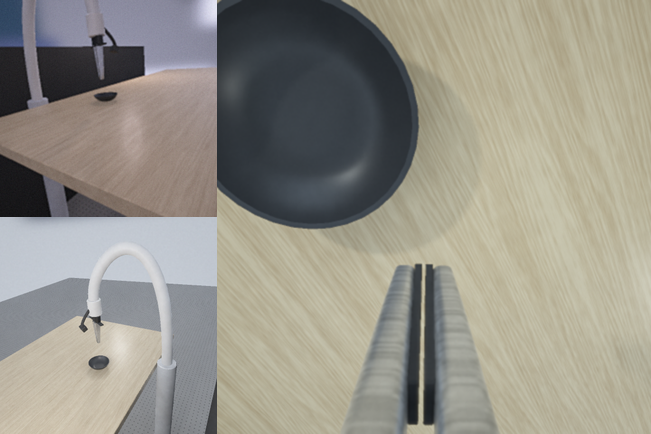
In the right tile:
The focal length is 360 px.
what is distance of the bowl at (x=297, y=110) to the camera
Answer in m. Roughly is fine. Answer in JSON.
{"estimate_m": 0.18}

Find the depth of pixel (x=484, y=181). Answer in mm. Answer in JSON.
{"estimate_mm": 204}

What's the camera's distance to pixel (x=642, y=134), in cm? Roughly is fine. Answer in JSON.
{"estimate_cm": 20}

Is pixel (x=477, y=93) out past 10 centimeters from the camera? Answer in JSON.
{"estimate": true}

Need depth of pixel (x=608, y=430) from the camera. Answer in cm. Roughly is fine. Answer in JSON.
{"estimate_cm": 30}

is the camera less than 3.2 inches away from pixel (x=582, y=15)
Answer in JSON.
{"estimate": false}

